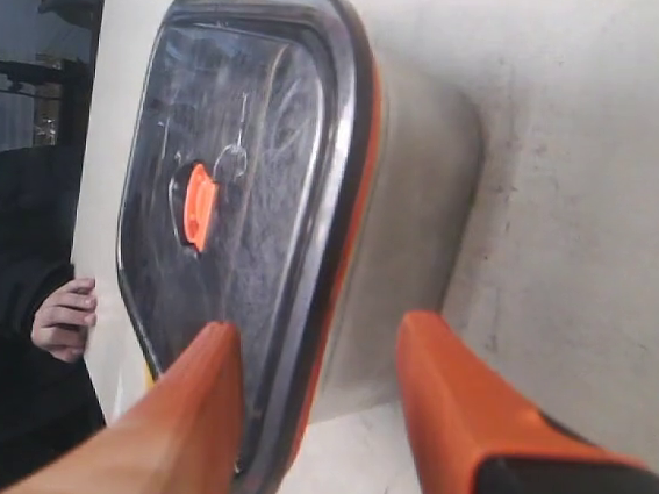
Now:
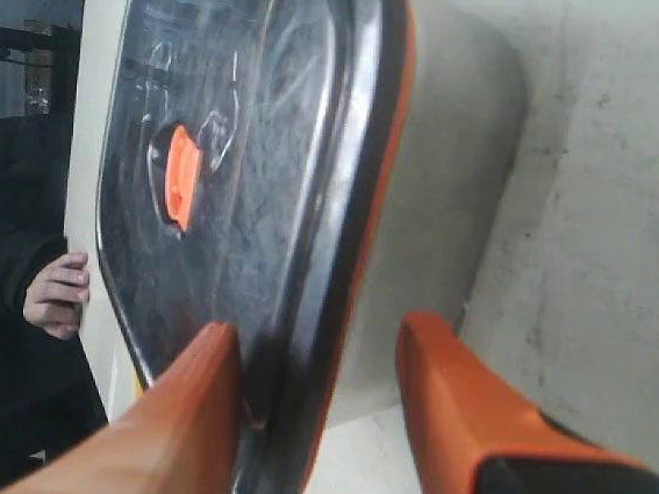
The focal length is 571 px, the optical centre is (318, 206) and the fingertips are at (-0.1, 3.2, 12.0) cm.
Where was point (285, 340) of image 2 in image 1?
[281, 335]
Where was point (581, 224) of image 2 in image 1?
[526, 249]
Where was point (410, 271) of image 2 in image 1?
[389, 284]
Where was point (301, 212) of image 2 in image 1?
[296, 232]
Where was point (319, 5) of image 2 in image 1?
[312, 78]
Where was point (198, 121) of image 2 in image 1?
[214, 161]
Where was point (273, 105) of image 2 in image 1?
[276, 151]
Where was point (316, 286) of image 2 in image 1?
[306, 290]
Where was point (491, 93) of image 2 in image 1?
[453, 141]
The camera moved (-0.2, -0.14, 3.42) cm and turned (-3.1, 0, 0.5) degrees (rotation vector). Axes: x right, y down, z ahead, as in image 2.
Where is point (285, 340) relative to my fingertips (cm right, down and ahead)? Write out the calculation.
In image 1: (281, 335)
Lens distortion: small
Corrected for the turn = (281, 335) rotated by (3.1, 0, -0.5) degrees = (282, 303)
Shift in y = 303 - 340 = -37 px
Pixels from centre = 303 - 206 = 97 px
Depth = (focal length * move down - pixels from centre * move ahead) / shift = (571 * (-0.14) - 97 * 3.42) / (-37) = (-79.94 - 331.74) / (-37) = -411.68 / (-37) = 11.1 cm
Right of the camera = (x - centre x) * depth / focal length = (285 - 318) * 11.1 / 571 = -0.6 cm
Down from the camera = (y - centre y) * depth / focal length = (340 - 206) * 11.1 / 571 = 2.6 cm
From the fingertips = (right, down, depth) - fingertips = (-0.6, 2.6, 11.1) - (-0.1, 3.2, 12.0) = (-0.5, -0.6, -0.9) cm
Between the fingers? yes
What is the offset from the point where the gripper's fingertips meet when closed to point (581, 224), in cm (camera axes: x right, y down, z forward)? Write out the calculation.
In image 1: (526, 249)
Lens distortion: small
Corrected for the turn = (526, 249) rotated by (3.1, 0, -0.5) degrees = (526, 216)
Shift in x = 526 - 581 = -55 px
Pixels from centre = 526 - 318 = 208 px
Depth = (focal length * move right - pixels from centre * move ahead) / shift = (571 * (-0.2) - 208 * 3.42) / (-55) = (-114.2 - 711.36) / (-55) = -825.56 / (-55) = 15.0 cm
Right of the camera = (x - centre x) * depth / focal length = (581 - 318) * 15.0 / 571 = 6.9 cm
Down from the camera = (y - centre y) * depth / focal length = (224 - 206) * 15.0 / 571 = 0.5 cm
From the fingertips = (right, down, depth) - fingertips = (6.9, 0.5, 15.0) - (-0.1, 3.2, 12.0) = (7.0, -2.7, 3.0) cm
Between the fingers? no
